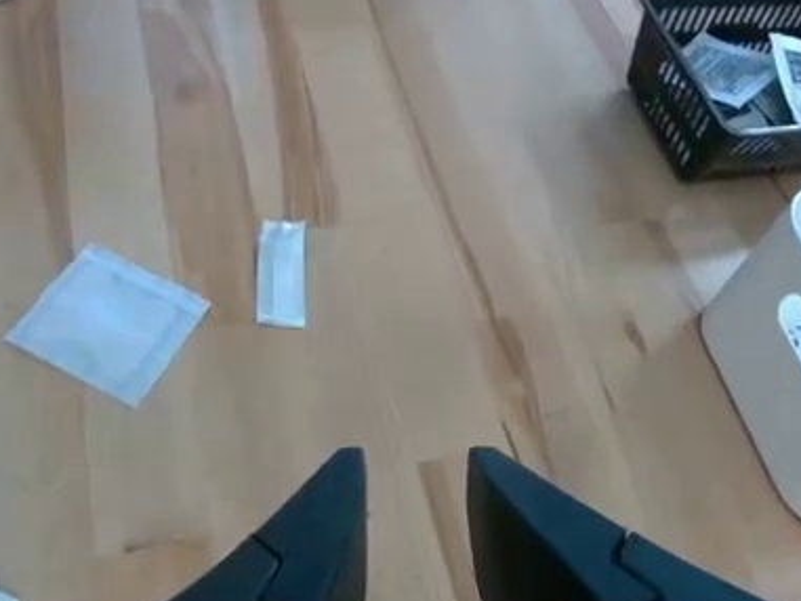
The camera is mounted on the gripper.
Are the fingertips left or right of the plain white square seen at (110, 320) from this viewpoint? right
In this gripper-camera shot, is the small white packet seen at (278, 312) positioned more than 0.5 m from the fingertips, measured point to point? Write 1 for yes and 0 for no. 0
